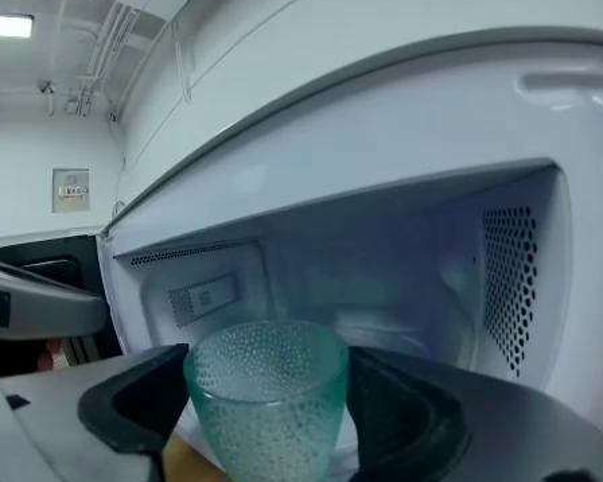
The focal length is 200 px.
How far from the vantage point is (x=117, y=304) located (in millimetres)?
153

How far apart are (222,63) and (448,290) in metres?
1.433

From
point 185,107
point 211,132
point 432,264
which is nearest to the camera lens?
point 432,264

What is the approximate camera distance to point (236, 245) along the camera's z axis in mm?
340

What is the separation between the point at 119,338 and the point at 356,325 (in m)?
0.323

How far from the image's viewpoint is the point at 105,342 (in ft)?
0.452

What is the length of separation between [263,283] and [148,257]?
8.67 inches

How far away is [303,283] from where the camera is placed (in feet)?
1.209

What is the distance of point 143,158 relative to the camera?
4.994 ft

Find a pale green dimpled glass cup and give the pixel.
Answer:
(268, 422)

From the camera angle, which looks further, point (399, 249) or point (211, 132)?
point (211, 132)

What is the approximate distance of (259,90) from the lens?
80.7 centimetres

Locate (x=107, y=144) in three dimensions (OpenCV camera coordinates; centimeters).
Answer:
(-235.7, -123.6, 170.2)

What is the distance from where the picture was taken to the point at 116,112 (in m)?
1.689

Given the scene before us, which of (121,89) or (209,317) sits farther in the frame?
(121,89)

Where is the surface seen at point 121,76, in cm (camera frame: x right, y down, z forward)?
(-181.5, -179.5, 128.9)

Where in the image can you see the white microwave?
(404,229)

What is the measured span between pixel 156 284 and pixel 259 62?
1.095 meters

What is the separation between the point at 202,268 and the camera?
282mm
